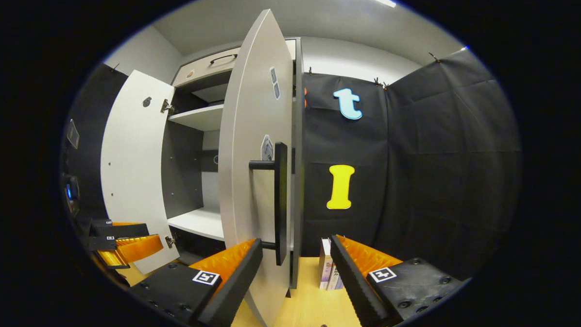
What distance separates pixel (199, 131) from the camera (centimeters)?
67.0 cm
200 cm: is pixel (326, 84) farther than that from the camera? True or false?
false
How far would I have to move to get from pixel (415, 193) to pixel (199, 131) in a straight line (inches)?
49.6 in
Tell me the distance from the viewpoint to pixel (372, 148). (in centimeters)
91.3 cm
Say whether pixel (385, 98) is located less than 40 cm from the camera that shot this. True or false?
false
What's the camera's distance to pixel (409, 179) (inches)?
29.7 in
